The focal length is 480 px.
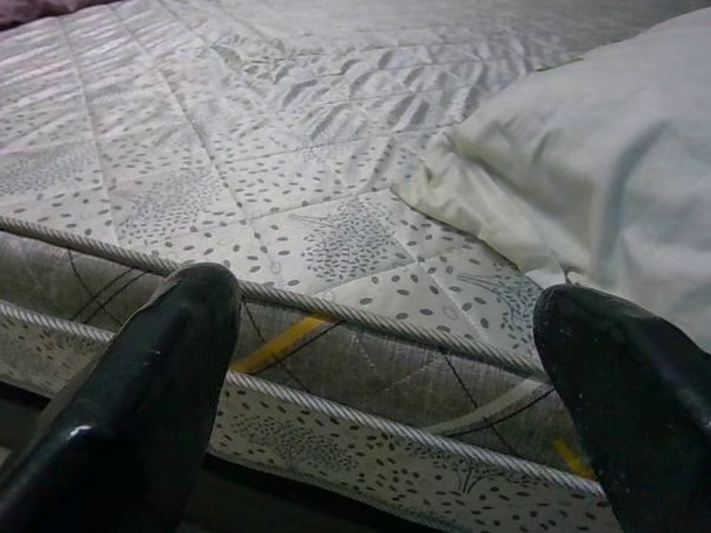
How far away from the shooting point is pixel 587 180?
1.000ft

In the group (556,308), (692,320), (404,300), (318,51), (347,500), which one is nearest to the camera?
(556,308)

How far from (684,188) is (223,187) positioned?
0.343 m

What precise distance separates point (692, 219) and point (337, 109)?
0.402m

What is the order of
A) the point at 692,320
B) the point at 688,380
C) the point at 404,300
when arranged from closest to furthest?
the point at 688,380 → the point at 692,320 → the point at 404,300

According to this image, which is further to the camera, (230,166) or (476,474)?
(230,166)

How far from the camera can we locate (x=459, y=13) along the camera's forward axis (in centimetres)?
96.2

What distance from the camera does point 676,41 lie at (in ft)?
1.103

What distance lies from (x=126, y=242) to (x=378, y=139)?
273 millimetres

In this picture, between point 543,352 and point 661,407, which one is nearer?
point 661,407

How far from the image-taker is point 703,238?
0.257 meters

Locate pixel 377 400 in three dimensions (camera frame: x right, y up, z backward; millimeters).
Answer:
(14, -89, -316)

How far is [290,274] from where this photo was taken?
1.113 ft

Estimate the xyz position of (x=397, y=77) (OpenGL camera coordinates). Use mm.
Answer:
(58, 262, -657)

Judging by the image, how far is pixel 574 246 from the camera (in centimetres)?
32.3

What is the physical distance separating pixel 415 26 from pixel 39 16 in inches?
25.57

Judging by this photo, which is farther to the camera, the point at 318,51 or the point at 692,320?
the point at 318,51

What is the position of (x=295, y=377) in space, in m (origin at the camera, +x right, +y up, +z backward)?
(-0.041, -0.077, -0.328)

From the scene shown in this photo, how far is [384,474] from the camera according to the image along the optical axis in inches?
14.52

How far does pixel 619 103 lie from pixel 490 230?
0.394 ft

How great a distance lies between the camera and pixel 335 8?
3.109 feet

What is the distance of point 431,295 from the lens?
1.079ft

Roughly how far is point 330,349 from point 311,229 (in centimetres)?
10.8
